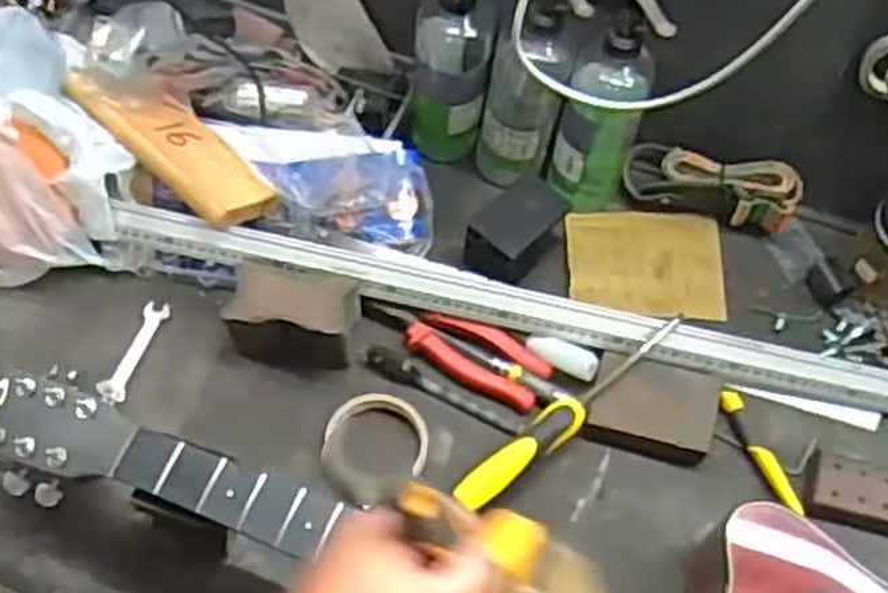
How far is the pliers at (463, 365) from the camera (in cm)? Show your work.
Edges: (368, 305), (533, 412)
Actual size parallel to the image plane ≈ 17.1 cm
Apparent size = √((533 - 368)² + (412 - 305)²) = 197 px
Focal length ≈ 920 px
Depth = focal length × actual size / apparent size = 920 × 17.1 / 197 = 79.9 cm
